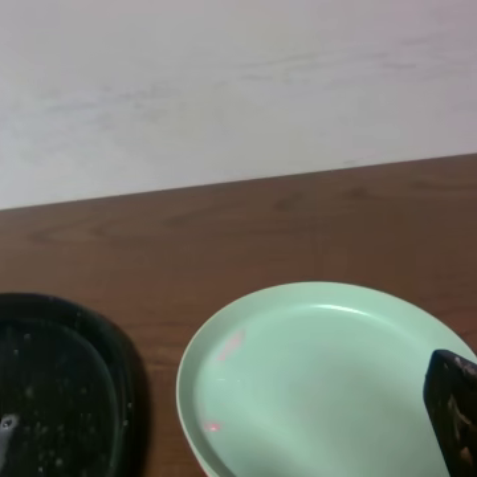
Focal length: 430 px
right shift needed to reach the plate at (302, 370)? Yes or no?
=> Yes
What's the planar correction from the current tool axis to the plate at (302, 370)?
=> Right: 7.0 centimetres; down: 13.7 centimetres
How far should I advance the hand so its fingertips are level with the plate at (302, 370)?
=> Approx. 16.1 centimetres
